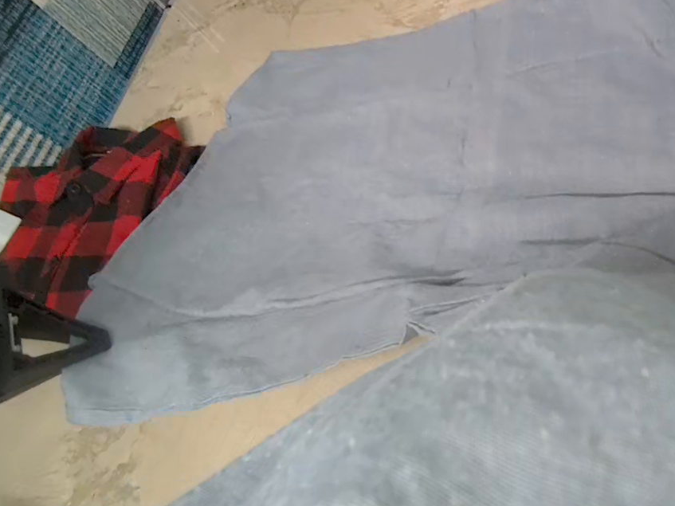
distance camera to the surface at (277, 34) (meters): 0.720
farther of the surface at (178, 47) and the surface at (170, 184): surface at (178, 47)
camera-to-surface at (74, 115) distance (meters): 0.882
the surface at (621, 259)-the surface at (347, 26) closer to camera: surface at (621, 259)
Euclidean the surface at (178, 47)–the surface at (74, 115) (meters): 0.177
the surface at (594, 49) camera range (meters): 0.451
